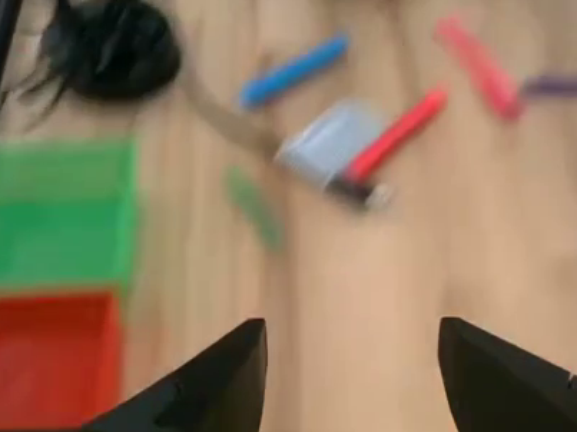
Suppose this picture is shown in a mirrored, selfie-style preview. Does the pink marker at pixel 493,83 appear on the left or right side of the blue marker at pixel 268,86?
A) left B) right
A

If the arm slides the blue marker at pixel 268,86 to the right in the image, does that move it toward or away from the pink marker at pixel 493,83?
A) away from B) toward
B

